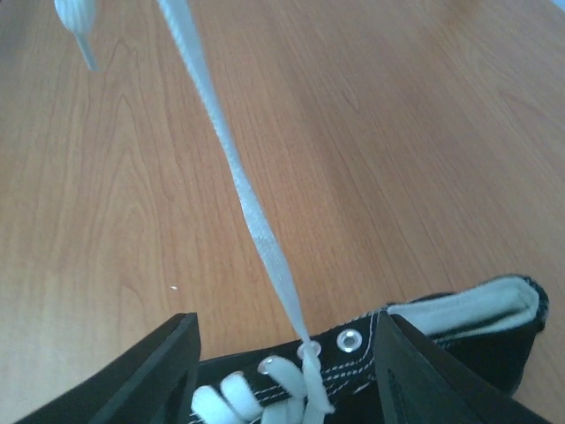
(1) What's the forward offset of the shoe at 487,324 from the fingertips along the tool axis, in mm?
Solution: 50 millimeters.
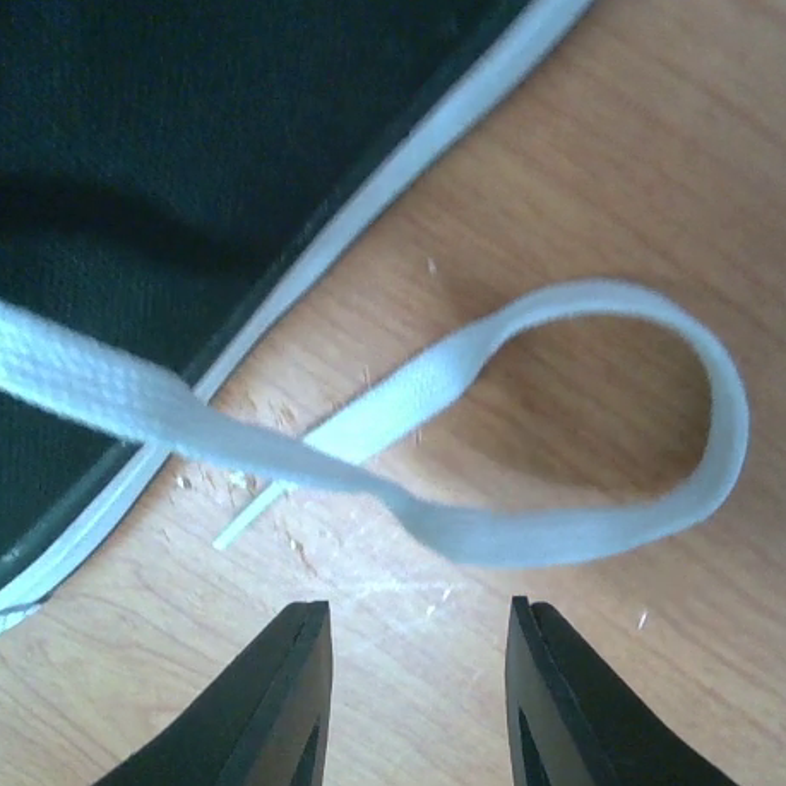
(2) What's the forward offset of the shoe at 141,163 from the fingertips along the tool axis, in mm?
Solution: 17 millimeters.
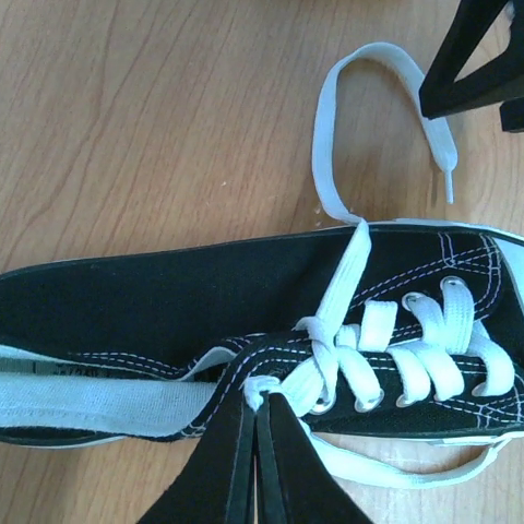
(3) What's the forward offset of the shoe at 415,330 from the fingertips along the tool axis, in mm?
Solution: 48 millimeters.
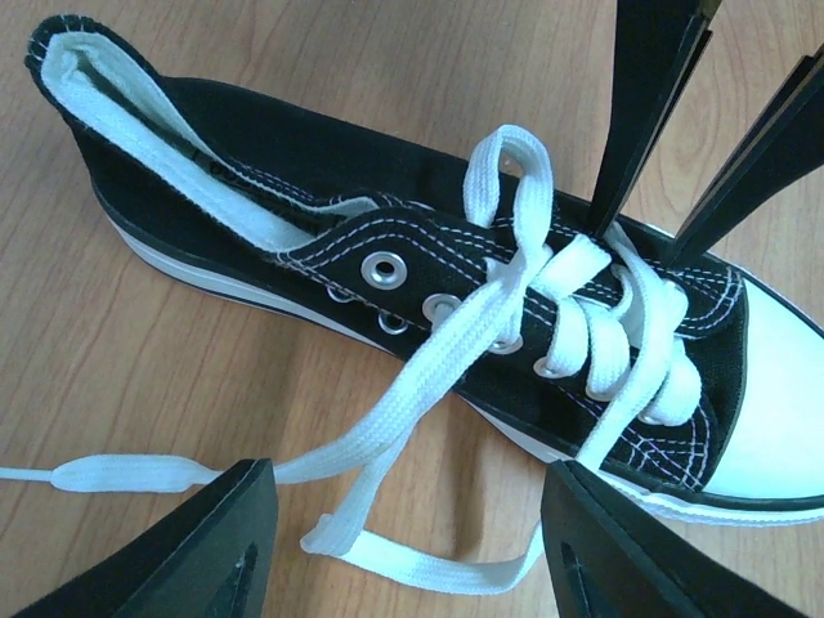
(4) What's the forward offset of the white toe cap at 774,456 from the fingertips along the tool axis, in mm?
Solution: 34 millimeters.
